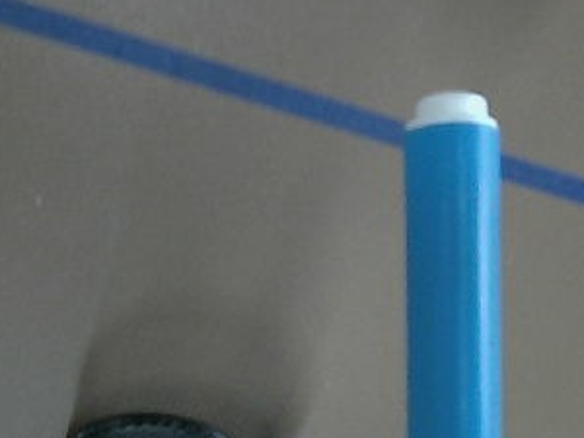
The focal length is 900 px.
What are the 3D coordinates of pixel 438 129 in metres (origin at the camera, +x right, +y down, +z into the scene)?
(0.021, -0.013, 0.125)

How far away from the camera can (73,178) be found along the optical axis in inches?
12.32

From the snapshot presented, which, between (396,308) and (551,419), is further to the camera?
(551,419)

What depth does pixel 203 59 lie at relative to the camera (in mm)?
287

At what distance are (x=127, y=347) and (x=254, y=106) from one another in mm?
121

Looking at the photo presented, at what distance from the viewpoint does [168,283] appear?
0.341 m

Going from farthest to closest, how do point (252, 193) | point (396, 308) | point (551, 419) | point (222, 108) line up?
point (551, 419) → point (396, 308) → point (252, 193) → point (222, 108)

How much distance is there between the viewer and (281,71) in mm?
288

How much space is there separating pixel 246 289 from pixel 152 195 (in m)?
0.053

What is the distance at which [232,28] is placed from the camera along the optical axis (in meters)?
0.280

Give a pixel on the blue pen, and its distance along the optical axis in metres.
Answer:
(452, 411), 0.124 metres

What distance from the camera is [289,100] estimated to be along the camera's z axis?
11.60 inches

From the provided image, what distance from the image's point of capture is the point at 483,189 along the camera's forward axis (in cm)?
12.4

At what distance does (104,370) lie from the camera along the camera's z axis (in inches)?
14.51

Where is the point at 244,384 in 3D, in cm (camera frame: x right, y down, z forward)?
(-2.0, 6.9, 37.3)

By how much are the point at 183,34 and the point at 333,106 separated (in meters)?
0.052

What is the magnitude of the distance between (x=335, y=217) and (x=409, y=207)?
0.633ft
